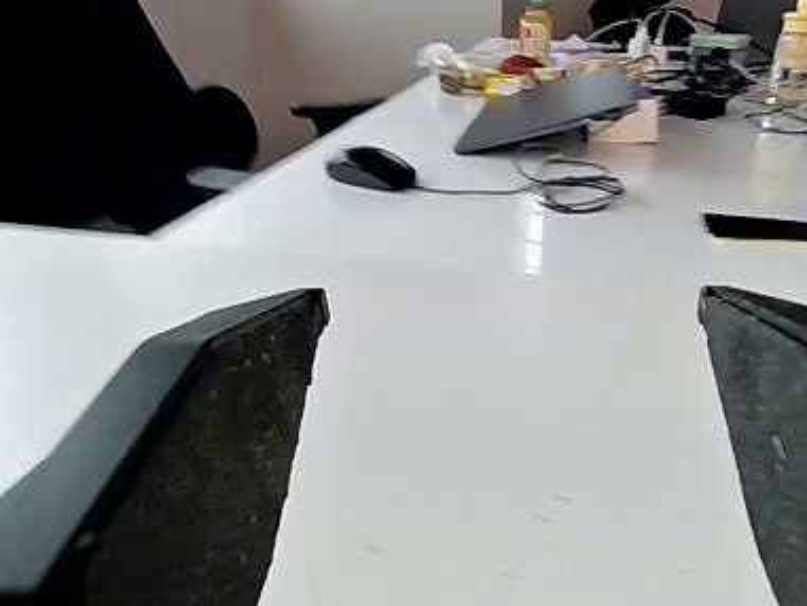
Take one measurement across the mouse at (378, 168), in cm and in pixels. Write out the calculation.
Actual size: about 9.1 cm
Endpoints: (330, 159), (415, 176)
Size in the image = sqrt((415 - 330)^2 + (176 - 159)^2) = 87 px
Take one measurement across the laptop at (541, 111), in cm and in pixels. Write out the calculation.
Actual size: about 21.9 cm
Endpoints: (462, 133), (630, 88)
Size in the image = sqrt((630 - 462)^2 + (133 - 88)^2) = 174 px
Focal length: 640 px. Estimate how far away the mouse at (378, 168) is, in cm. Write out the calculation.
Depth = focal length * actual size / size in the image = 640 * 9.1 / 87 = 66.9 cm
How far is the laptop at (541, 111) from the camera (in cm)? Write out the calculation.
Depth = focal length * actual size / size in the image = 640 * 21.9 / 174 = 80.6 cm
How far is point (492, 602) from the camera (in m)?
0.237
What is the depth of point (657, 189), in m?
0.685
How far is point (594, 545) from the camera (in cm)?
26.3
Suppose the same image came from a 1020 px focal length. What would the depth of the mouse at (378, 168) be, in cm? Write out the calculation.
Depth = focal length * actual size / size in the image = 1020 * 9.1 / 87 = 106.7 cm
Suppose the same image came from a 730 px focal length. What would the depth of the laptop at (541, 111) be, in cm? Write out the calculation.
Depth = focal length * actual size / size in the image = 730 * 21.9 / 174 = 91.9 cm
